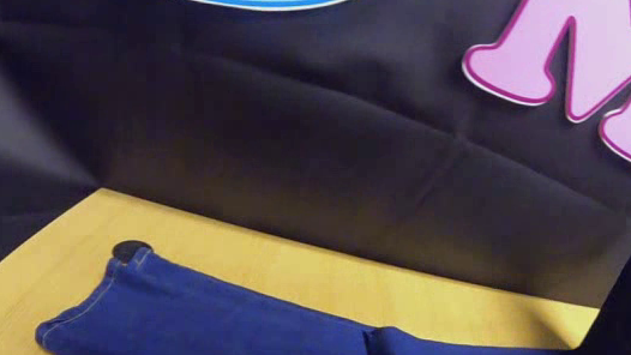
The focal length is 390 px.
> distance camera the spot at pixel x=250, y=346
Tell me briefly.
Close to 13.7 in.
> What's the depth to the spot at pixel x=289, y=0? Tell me briefly.
14.2 in, roughly.
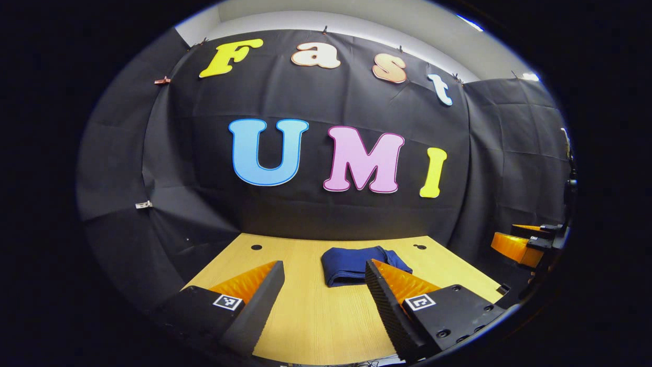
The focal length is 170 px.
> distance camera the spot at pixel x=204, y=258
Tell me briefly.
Close to 25.2 in.
> What's the depth to the spot at pixel x=210, y=130? Tell me briefly.
24.3 in, roughly.
